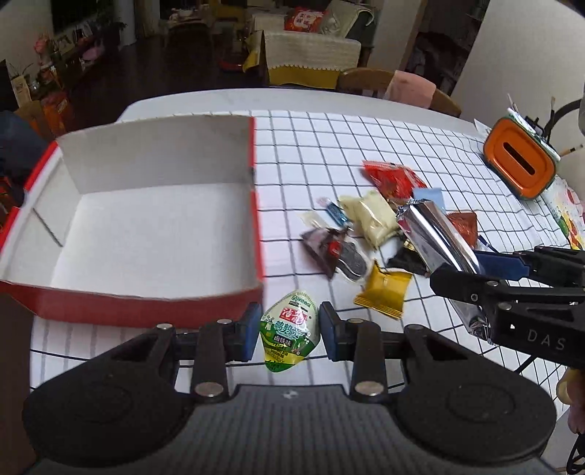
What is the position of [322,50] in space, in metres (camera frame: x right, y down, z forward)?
(0.227, -1.375, 1.577)

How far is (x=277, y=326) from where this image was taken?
0.142m

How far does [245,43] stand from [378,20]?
51.25 inches

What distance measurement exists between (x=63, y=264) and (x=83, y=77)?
3559 mm

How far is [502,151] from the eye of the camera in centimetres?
47.3

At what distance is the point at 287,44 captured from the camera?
1.524 m

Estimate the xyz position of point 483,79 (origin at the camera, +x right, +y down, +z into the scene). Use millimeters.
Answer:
(875, -747, 836)

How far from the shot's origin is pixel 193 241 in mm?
311

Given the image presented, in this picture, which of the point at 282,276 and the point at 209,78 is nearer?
the point at 282,276

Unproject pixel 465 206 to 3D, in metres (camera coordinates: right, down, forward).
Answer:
(0.320, -0.068, 0.422)

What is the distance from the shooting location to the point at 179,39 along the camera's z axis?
2.814 m

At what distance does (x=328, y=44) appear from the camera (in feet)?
5.061

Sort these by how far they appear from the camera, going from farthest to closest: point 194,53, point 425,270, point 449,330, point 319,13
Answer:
point 194,53 > point 319,13 > point 425,270 > point 449,330

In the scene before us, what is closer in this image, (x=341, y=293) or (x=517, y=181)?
(x=341, y=293)

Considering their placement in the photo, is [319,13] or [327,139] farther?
[319,13]

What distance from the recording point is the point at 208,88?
1.969 metres

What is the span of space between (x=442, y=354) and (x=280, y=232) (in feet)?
0.894

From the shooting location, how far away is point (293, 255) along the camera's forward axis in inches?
12.59

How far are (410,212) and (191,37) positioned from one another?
164.86 inches

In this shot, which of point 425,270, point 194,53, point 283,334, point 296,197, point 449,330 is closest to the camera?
point 283,334

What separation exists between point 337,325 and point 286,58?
202.6 cm

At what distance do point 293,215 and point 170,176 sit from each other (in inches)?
6.92

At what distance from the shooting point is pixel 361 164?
0.435 meters
